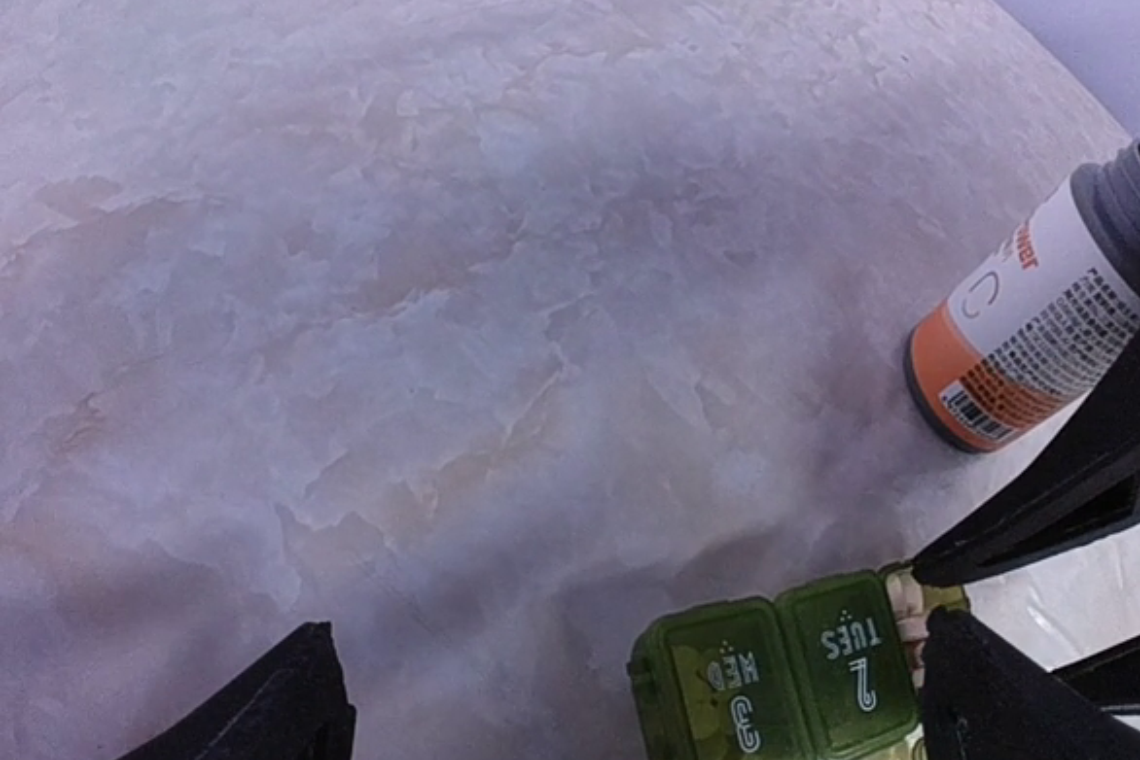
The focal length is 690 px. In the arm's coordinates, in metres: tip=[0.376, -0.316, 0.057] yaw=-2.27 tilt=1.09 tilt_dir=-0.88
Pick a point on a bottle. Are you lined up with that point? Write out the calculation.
Bottle: at (1039, 321)
Going straight down, the gripper lands at: (560, 687)
Gap right in the picture ≈ 0.116 m
Gap up in the picture ≈ 0.080 m
Picture right, in the arm's axes = (cos(yaw), sin(yaw)) = (cos(-2.27), sin(-2.27)) = (-0.644, -0.765)
Picture up, in the arm's axes = (-sin(yaw), cos(yaw)) = (0.765, -0.644)
Move = gap right × picture right + gap up × picture up = 0.116 × (-0.644, -0.765) + 0.080 × (0.765, -0.644) = (-0.014, -0.140) m
New position = tip + move = (0.376, -0.316) + (-0.014, -0.140) = (0.362, -0.456) m
Length of the move = √((-0.014)² + (-0.140)²) = 0.141 m
Lined up (within 0.02 m)? 0.141 ≥ 0.02, so no
